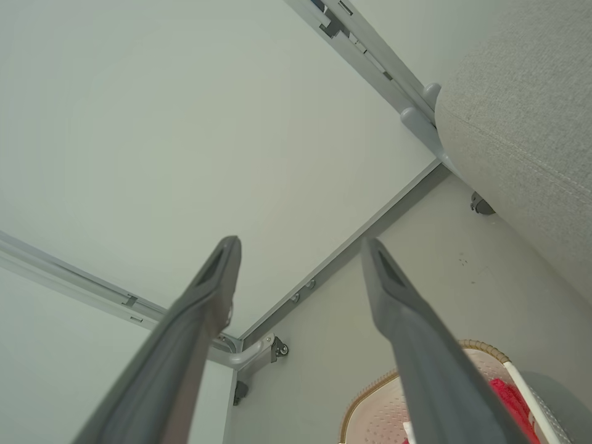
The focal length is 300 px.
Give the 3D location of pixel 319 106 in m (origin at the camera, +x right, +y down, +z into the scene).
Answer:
(0.054, -0.270, 0.705)

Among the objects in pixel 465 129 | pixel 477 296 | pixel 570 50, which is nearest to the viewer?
pixel 570 50

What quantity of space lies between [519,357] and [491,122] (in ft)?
1.256

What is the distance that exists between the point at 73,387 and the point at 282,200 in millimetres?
698

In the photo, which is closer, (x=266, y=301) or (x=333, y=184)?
(x=333, y=184)

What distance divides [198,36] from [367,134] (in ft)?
1.424

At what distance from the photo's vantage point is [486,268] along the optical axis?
601mm

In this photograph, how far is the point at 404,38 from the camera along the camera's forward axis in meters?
0.633

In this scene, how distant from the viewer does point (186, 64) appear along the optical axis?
0.645 metres

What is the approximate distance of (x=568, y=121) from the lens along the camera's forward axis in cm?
24.3

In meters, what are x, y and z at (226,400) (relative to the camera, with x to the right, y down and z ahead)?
(-0.219, 0.563, 0.944)

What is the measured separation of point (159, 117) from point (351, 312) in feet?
2.316

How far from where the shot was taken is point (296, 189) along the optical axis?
81.8 centimetres

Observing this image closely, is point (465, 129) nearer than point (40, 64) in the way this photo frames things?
Yes

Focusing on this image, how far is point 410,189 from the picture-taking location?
82.5cm

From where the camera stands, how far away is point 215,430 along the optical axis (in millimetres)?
864

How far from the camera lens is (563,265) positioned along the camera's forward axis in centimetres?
29.5

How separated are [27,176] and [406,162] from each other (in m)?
0.994

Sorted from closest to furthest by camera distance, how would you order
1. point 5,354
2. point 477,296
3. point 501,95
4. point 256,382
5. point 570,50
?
point 570,50, point 501,95, point 477,296, point 5,354, point 256,382

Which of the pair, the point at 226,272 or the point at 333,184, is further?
the point at 333,184

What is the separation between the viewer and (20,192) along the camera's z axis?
790mm

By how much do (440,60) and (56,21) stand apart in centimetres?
81.4

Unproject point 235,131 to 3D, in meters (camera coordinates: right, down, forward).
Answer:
(-0.147, -0.219, 0.728)
